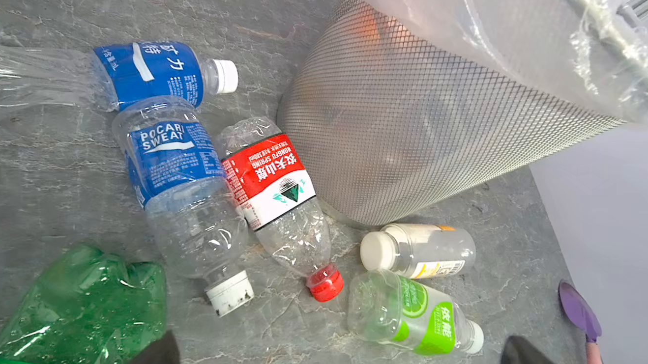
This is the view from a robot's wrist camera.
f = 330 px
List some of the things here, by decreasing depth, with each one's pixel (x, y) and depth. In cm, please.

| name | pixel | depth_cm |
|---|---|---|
| small white-capped bottle | [407, 250] | 34.9 |
| clear bottle green label | [428, 329] | 31.5 |
| green plastic bottle | [385, 306] | 30.1 |
| clear bottle blue label | [137, 71] | 25.8 |
| clear bottle blue label | [168, 154] | 24.2 |

